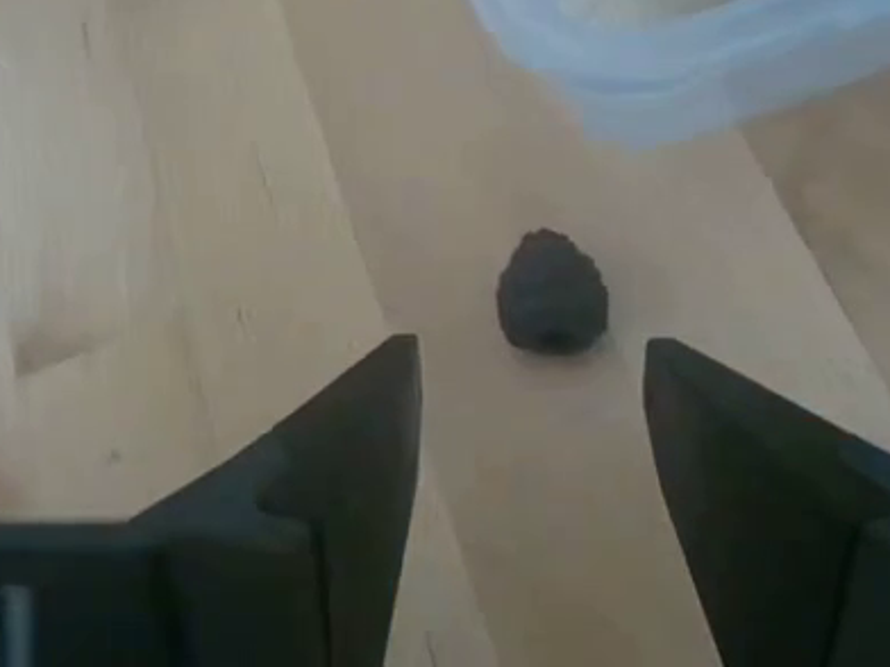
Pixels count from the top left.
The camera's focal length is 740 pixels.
Report fingertip-to-dark berry range. Report lengths in millimeters. Tell me briefly. approx 44 millimetres
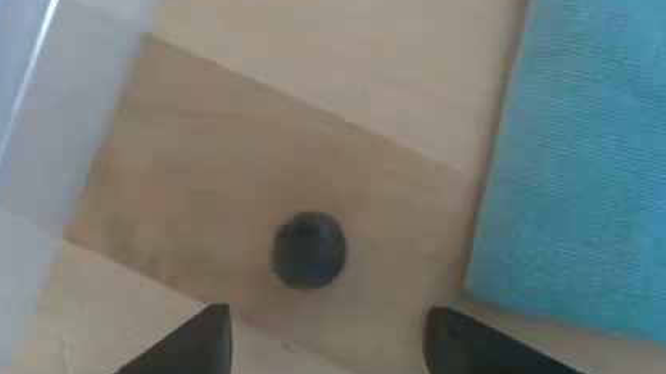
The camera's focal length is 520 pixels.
Report fingertip-to-blue cloth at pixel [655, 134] range. Report lengths in millimeters. Tell me briefly. approx 68 millimetres
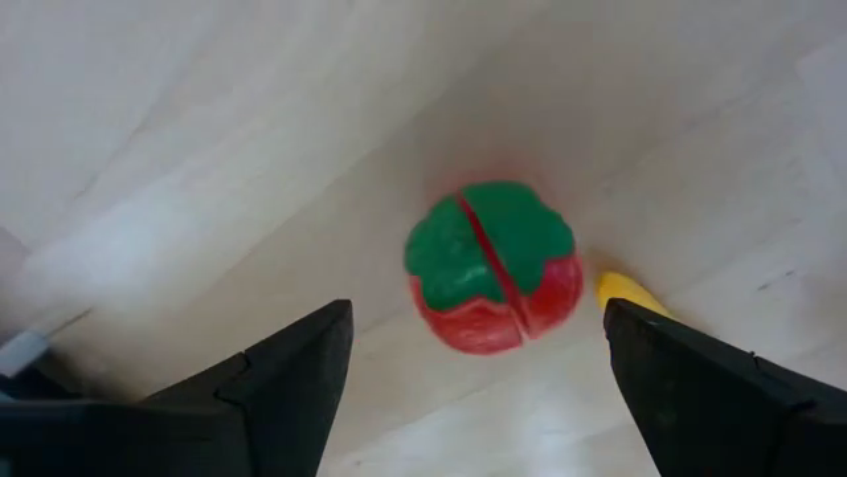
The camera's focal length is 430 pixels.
Report fingertip-to-red strawberry at pixel [492, 269] range. Report lengths in millimeters. Tell me briefly. approx 14 millimetres
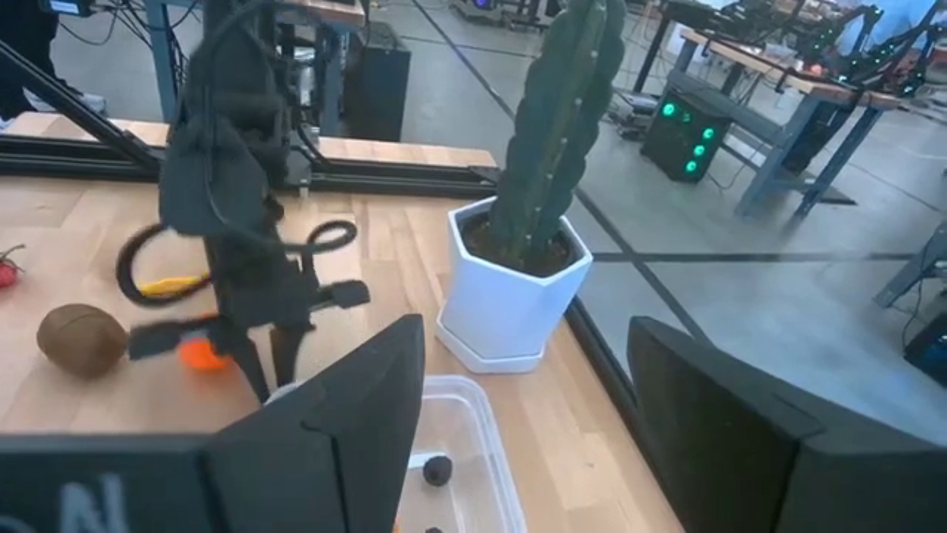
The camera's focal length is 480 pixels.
Report fingertip-to-tupperware at pixel [446, 446] range. Report lengths in millimeters. Tell me briefly. approx 332 millimetres
